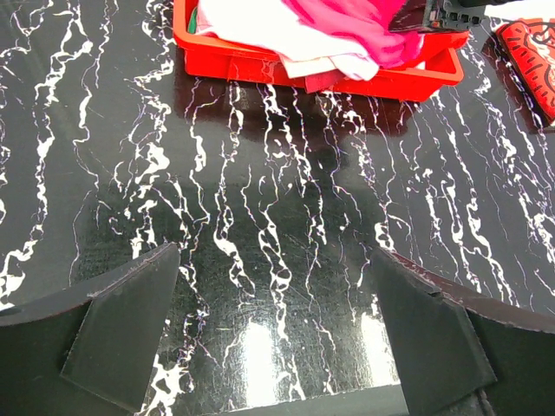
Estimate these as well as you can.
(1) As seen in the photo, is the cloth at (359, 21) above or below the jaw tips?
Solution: Above
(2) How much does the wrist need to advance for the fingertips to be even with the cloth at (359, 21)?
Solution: Around 38.1 centimetres
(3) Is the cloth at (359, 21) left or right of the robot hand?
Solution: Right
